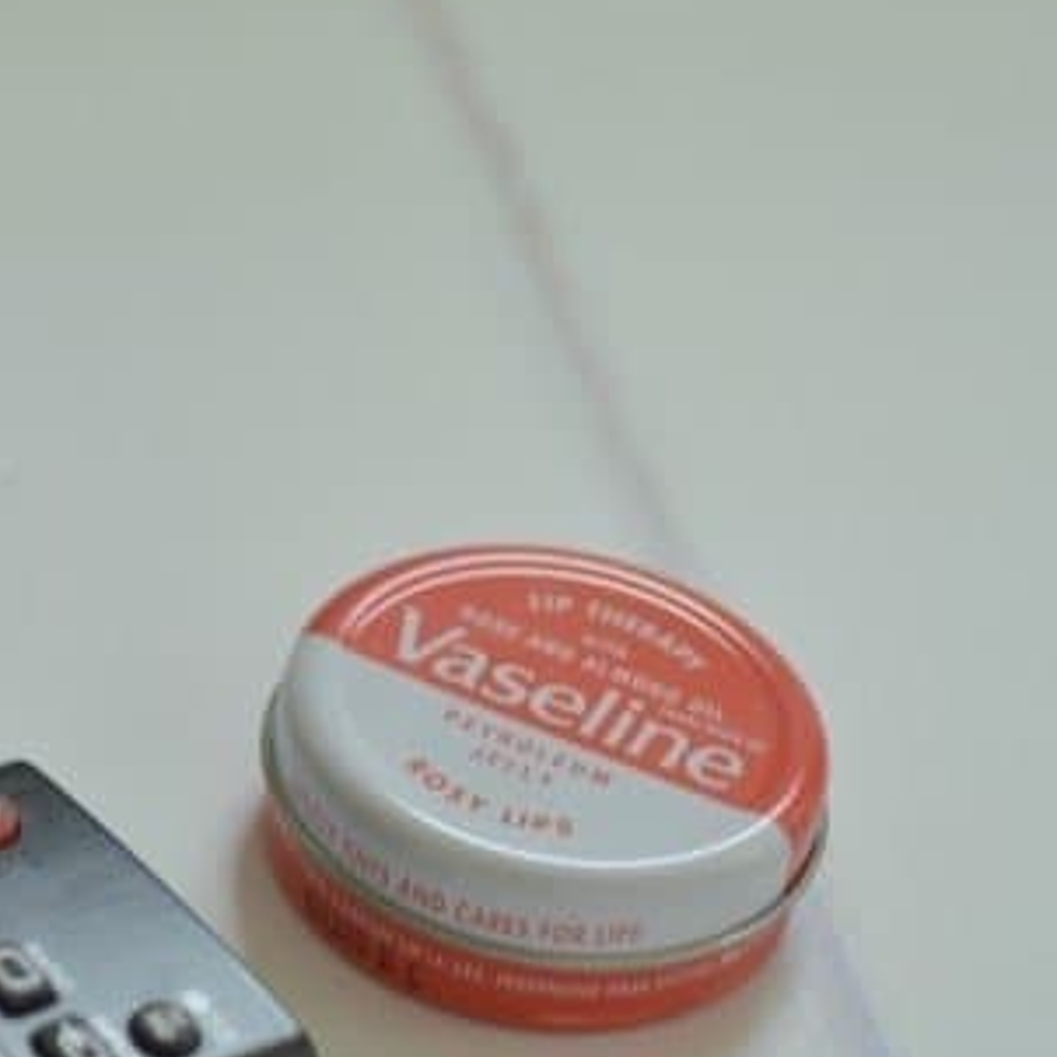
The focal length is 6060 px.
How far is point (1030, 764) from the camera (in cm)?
56.7
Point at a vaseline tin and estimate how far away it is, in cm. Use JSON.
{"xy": [544, 785], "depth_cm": 53.1}
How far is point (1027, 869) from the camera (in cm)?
55.4
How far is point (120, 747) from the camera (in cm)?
56.2
